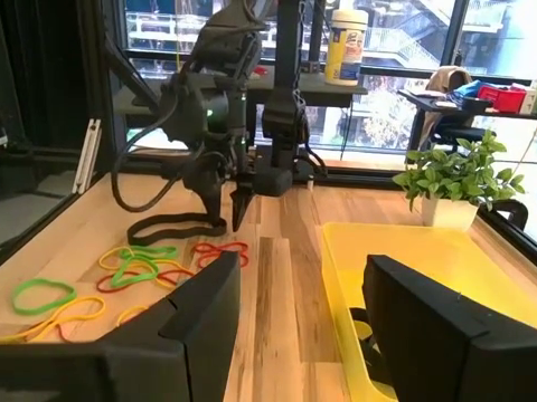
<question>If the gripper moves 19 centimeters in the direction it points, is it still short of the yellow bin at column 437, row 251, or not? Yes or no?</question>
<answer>yes</answer>
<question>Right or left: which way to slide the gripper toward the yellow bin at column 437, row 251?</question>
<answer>right</answer>
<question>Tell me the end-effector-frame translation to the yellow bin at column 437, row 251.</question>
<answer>right: 20.8 centimeters, then down: 17.2 centimeters, then forward: 32.6 centimeters</answer>
